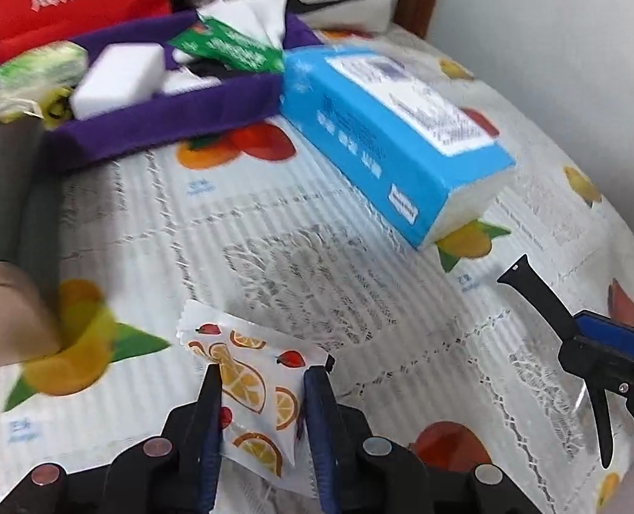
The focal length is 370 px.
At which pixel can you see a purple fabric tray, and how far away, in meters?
[175, 129], 0.229 meters

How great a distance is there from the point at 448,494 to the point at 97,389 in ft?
0.470

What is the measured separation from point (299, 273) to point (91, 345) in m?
0.111

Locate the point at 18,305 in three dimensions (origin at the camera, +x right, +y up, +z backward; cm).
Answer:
(-11.1, -1.7, -10.6)

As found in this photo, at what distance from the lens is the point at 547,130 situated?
53.4 cm

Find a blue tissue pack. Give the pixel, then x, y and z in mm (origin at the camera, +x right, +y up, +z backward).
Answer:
(393, 135), at (44, 68, -197)

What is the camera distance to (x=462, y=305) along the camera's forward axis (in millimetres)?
204

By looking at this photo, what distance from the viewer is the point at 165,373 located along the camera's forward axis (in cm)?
14.8

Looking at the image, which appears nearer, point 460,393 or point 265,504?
point 265,504

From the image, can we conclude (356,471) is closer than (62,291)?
Yes

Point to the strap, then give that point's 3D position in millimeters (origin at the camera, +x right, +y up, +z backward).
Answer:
[533,289], at (112, -14, -167)

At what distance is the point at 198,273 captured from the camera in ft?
0.601

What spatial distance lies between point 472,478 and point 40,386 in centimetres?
17.1

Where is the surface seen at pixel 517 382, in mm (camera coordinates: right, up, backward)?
(115, -67, -179)

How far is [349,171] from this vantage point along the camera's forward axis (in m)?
0.242

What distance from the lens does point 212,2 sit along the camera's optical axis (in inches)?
15.01

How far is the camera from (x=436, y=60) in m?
0.482

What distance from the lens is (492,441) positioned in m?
0.156

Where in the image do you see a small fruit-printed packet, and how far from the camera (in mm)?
(247,346), 126 mm

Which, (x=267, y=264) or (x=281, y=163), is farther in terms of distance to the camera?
(x=281, y=163)

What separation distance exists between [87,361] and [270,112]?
0.219 m
